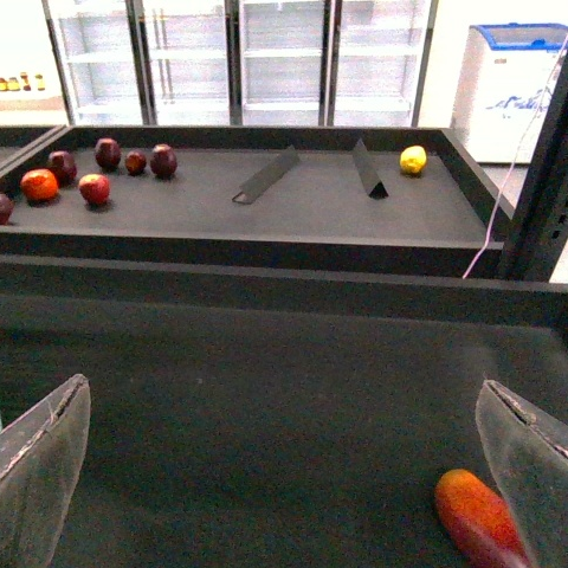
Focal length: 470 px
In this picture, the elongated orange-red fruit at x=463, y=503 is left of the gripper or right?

right

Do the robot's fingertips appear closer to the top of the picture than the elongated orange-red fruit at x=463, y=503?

yes

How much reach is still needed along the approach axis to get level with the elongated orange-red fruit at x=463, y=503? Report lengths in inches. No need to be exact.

around 8 inches

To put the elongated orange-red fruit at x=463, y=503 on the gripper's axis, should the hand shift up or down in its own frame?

down

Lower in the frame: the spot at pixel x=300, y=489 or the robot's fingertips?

the spot at pixel x=300, y=489

